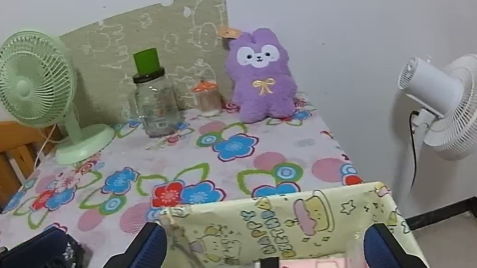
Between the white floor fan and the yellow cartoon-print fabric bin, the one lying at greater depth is the white floor fan.
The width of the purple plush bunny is 0.12 meters.
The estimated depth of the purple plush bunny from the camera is 0.56 meters.
